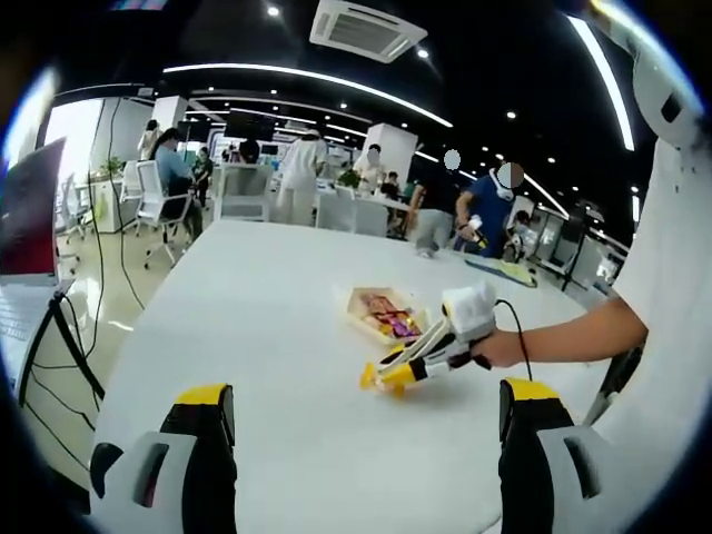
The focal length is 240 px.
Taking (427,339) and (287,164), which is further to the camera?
(287,164)

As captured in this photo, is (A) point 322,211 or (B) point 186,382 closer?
(B) point 186,382

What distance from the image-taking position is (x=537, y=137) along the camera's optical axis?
9.126 ft

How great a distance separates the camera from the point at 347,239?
1.048 metres

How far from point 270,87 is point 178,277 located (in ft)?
17.797

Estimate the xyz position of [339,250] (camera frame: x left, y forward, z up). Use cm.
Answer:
(8.4, 89.2, 9.3)

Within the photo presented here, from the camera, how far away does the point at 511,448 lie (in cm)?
5.3

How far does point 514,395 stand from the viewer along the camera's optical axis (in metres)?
0.080

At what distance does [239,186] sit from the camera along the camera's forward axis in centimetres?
165.1

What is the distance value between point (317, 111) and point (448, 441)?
22.140ft

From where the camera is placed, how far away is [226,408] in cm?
8.1

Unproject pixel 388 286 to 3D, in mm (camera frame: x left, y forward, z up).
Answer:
(-82, 714, -33)

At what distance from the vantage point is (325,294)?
1.909ft

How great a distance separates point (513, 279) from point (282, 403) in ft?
4.654

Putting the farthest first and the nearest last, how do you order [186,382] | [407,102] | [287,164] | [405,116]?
[405,116], [407,102], [287,164], [186,382]

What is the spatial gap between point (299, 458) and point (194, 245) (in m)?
0.711

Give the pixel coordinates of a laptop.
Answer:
(28, 217)

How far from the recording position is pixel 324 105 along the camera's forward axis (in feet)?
14.942
